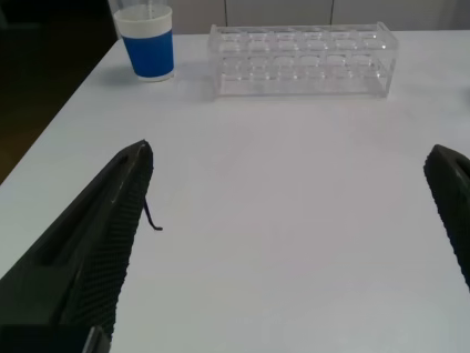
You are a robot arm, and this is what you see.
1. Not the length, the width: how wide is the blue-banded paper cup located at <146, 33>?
6.5 cm
